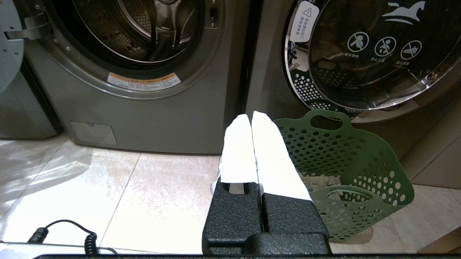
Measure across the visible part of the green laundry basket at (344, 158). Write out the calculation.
Real size ≈ 36.6 cm
Endpoints: (320, 109), (376, 222)
Size in the image = √((376 - 320)² + (222 - 109)²) = 126 px
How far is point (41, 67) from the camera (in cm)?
73.7
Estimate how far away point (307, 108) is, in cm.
77.7
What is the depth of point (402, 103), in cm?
73.9
